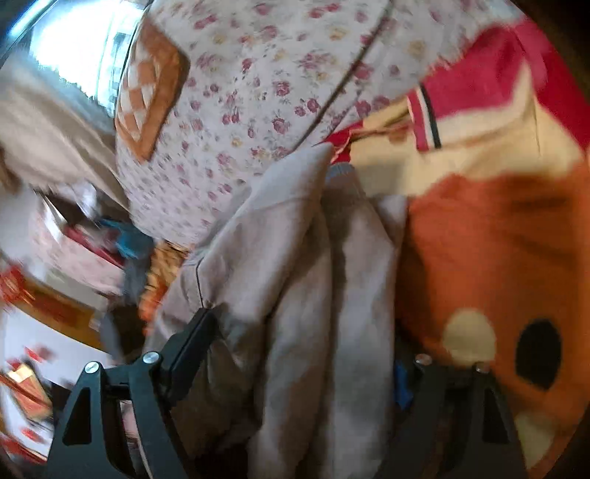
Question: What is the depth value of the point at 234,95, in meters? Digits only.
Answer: 0.33

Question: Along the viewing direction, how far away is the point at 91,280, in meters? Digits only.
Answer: 1.35

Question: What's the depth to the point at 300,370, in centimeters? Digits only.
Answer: 9

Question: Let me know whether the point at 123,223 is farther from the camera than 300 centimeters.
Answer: No

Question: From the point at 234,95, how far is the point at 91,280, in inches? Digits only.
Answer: 75

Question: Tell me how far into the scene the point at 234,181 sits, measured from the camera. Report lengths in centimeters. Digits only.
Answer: 44

